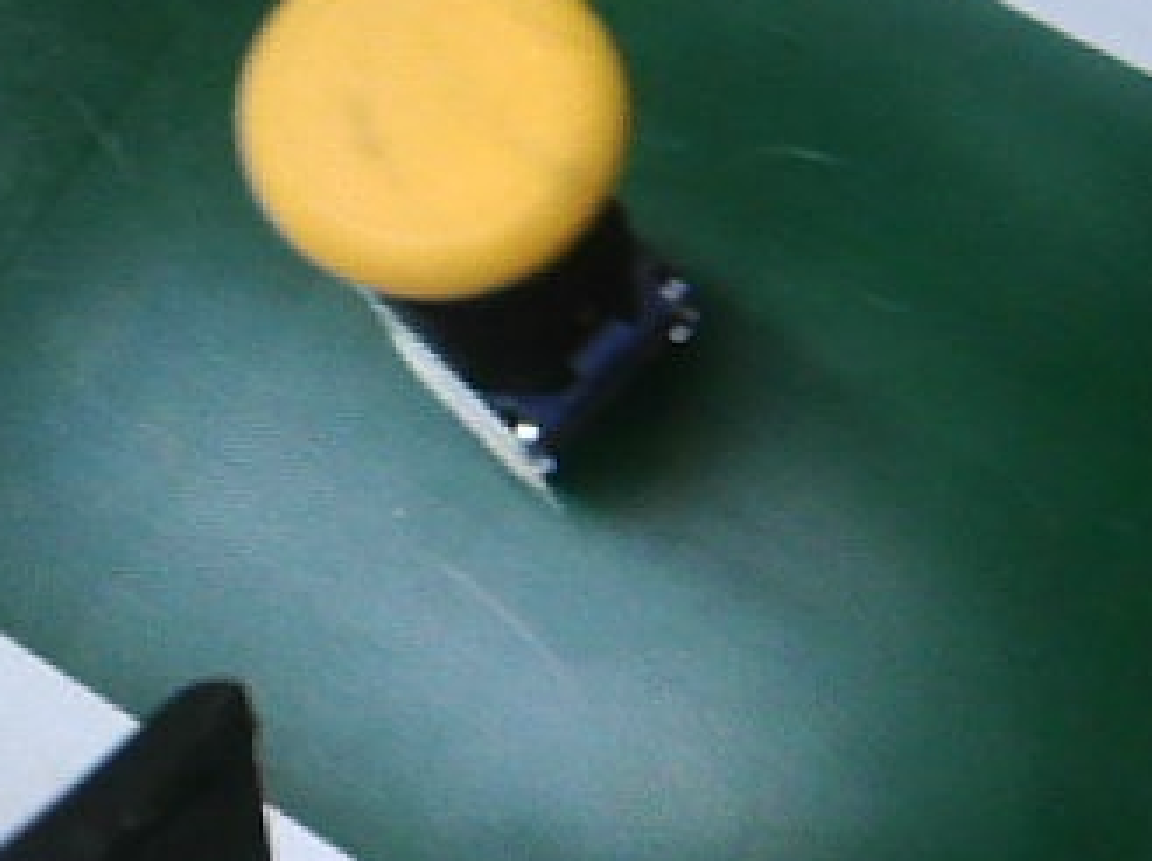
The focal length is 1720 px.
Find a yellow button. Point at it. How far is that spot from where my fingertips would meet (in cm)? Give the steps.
Where the fingertips would meet: at (762, 800), depth ≈ 11.7 cm
Yellow button: at (428, 89), depth ≈ 15.0 cm
Ahead = object depth - fingertip depth = 15.0 - 11.7 = 3.3 cm
Right of the fingertips ≈ -2.8 cm
Down from the fingertips ≈ -5.3 cm
Straight-line distance = √(ahead² + right² + down²) = √(3.3² + (-2.8)² + (-5.3)²) = 6.8 cm
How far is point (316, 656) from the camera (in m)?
0.22
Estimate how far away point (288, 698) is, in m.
0.22
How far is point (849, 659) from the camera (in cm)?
22.3
